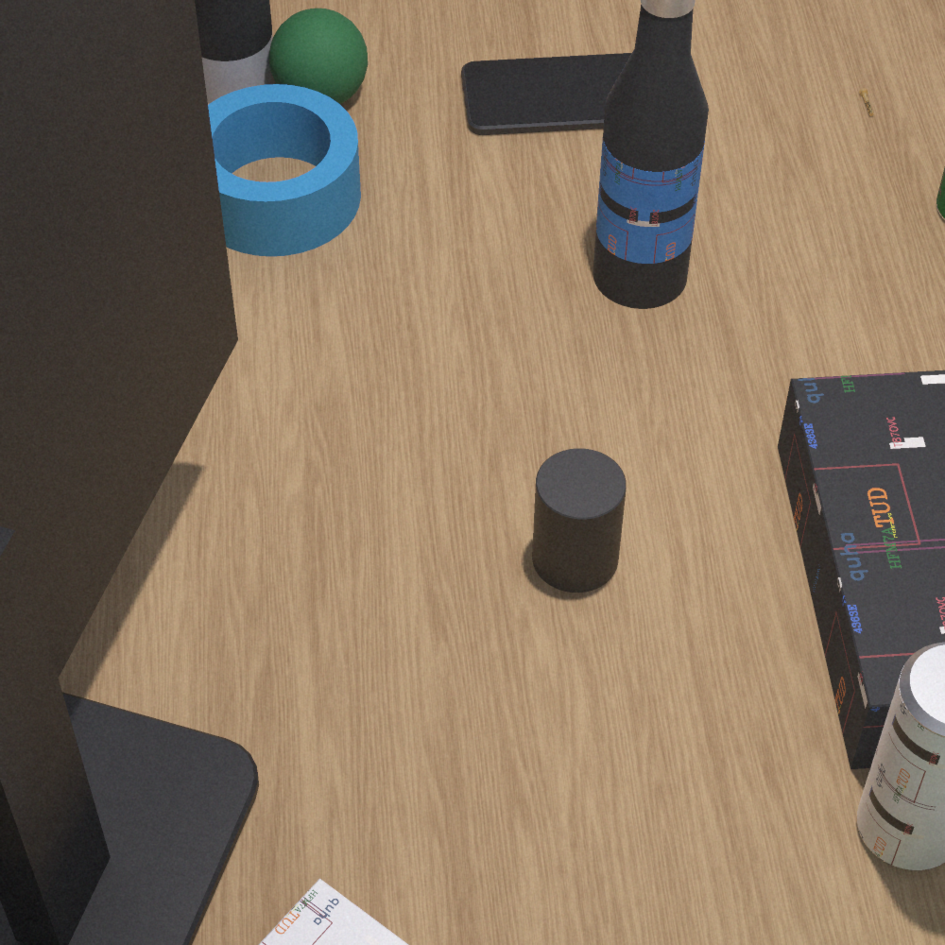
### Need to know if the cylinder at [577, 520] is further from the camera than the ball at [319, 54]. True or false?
false

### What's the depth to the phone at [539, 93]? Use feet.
4.4

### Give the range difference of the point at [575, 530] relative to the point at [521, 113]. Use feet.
-0.9

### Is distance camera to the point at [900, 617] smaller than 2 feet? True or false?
false

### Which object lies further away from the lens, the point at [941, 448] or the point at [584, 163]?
point at [584, 163]

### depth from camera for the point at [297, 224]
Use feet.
4.1

